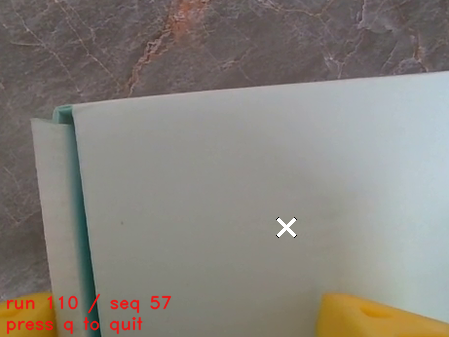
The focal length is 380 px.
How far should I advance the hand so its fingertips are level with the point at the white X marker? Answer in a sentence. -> The approach-axis offset between the TCP and the point at the white X marker is 0.5 cm.
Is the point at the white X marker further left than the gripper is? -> No.
